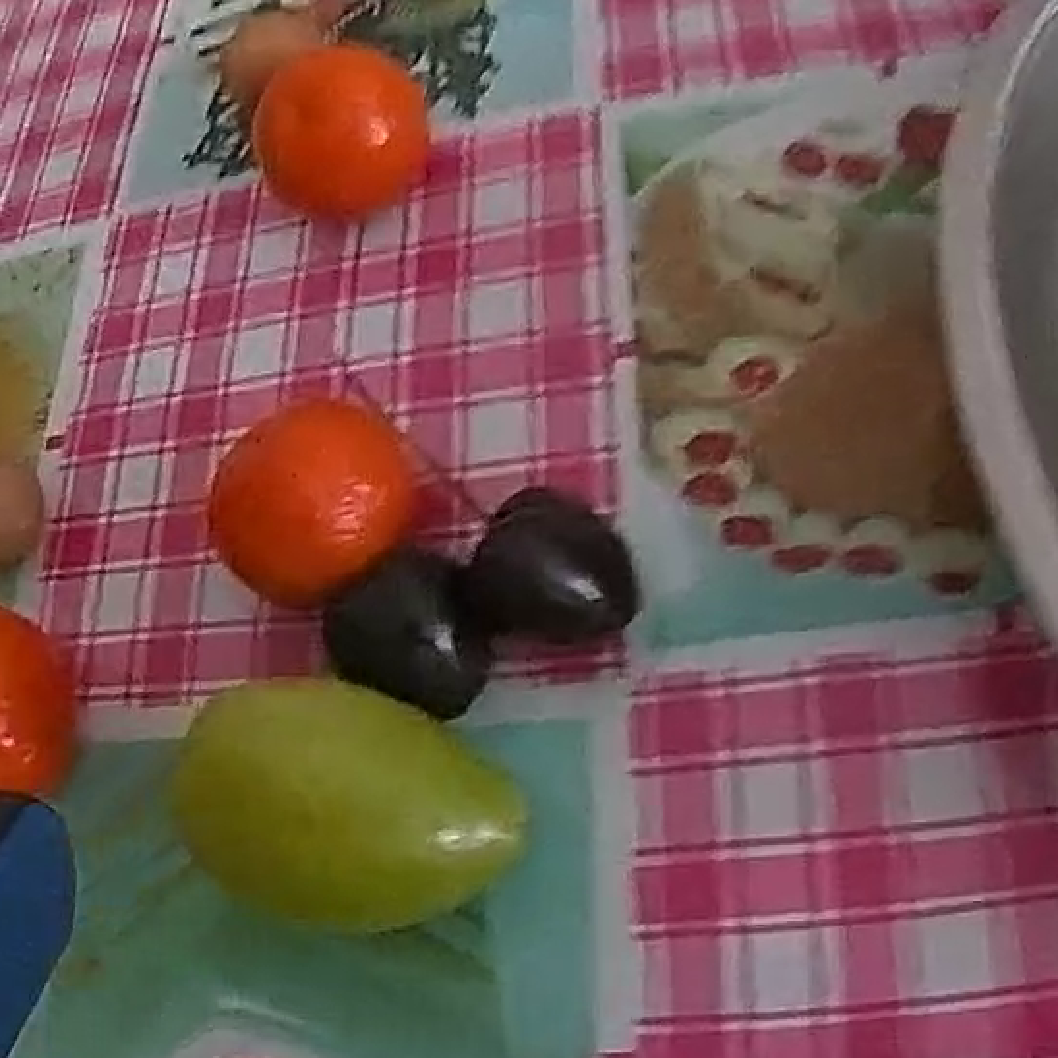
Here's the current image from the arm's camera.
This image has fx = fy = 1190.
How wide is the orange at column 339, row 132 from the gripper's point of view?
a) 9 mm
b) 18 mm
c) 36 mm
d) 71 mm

c)

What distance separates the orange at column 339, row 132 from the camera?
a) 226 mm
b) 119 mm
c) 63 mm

a)

